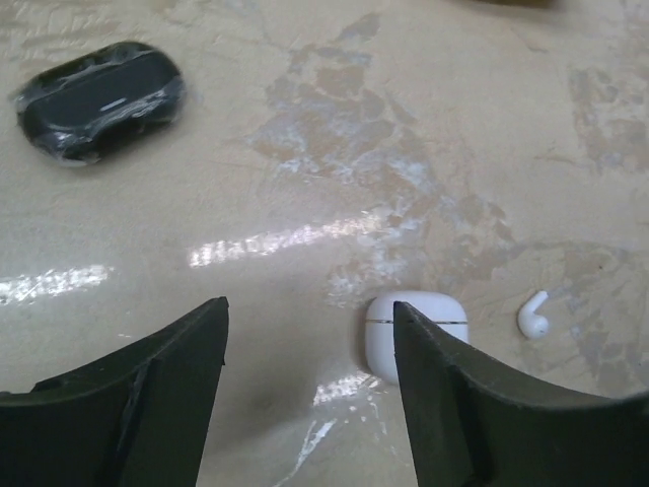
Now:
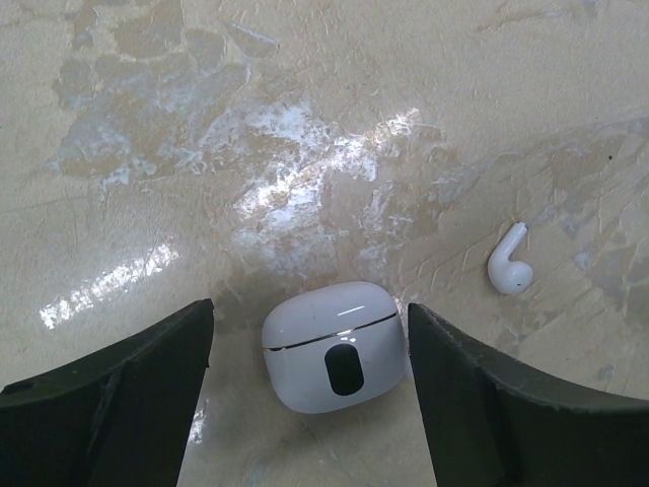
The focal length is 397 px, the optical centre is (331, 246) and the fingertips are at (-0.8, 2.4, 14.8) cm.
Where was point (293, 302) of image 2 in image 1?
[396, 295]
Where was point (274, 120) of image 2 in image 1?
[404, 166]
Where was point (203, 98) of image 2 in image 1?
[362, 135]
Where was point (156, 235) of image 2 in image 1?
[305, 216]
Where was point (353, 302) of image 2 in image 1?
[438, 305]
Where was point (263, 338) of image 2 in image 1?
[368, 312]
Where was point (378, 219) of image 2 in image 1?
[455, 258]
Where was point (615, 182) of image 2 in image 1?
[601, 284]
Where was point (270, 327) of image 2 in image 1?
[376, 305]
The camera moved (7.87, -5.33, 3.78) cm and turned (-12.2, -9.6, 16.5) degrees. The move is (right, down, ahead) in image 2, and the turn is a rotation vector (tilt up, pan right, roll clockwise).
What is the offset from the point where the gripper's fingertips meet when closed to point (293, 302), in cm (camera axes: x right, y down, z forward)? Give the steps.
In image 1: (396, 295)
Lens distortion: small
Corrected for the turn = (396, 295) rotated by (12.2, 9.6, -16.5) degrees = (466, 180)
Shift in x = 466 − 293 = 173 px
Pixels from centre = 466 − 331 = 135 px
Depth = (focal length × move right − pixels from centre × move ahead) ÷ shift = (397 × 7.87 − 135 × 3.78) ÷ 173 = (3124.39 − 510.3) ÷ 173 = 2614.09 ÷ 173 = 15.1 cm
Right of the camera = (x − centre x) × depth ÷ focal length = (293 − 331) × 15.1 ÷ 397 = -1.4 cm
Down from the camera = (y − centre y) × depth ÷ focal length = (302 − 246) × 15.1 ÷ 397 = 2.1 cm
Offset = (right, down, depth) − fingertips = (-1.4, 2.1, 15.1) − (-0.8, 2.4, 14.8) = (-0.6, -0.3, 0.3) cm
Between the fingers? yes
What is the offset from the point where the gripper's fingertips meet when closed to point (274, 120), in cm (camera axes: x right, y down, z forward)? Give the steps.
In image 1: (404, 166)
Lens distortion: small
Corrected for the turn = (404, 166) rotated by (12.2, 9.6, -16.5) degrees = (441, 37)
Shift in x = 441 − 274 = 167 px
Pixels from centre = 441 − 331 = 110 px
Depth = (focal length × move right − pixels from centre × move ahead) ÷ shift = (397 × 7.87 − 110 × 3.78) ÷ 167 = (3124.39 − 415.8) ÷ 167 = 2708.59 ÷ 167 = 16.2 cm
Right of the camera = (x − centre x) × depth ÷ focal length = (274 − 331) × 16.2 ÷ 397 = -2.3 cm
Down from the camera = (y − centre y) × depth ÷ focal length = (120 − 246) × 16.2 ÷ 397 = -5.1 cm
Offset = (right, down, depth) − fingertips = (-2.3, -5.1, 16.2) − (-0.8, 2.4, 14.8) = (-1.5, -7.5, 1.4) cm
Between the fingers? no
